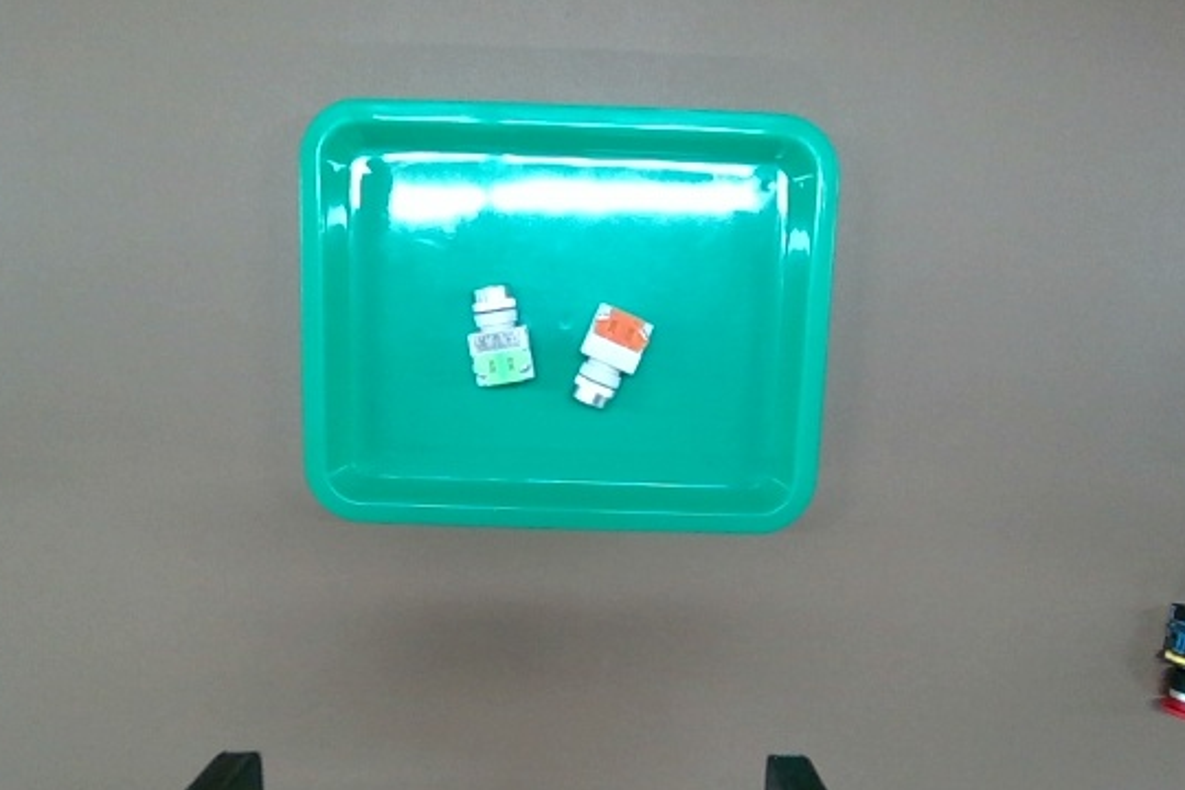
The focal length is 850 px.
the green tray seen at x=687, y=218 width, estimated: 33.0 cm.
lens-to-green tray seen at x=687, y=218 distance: 55.5 cm.
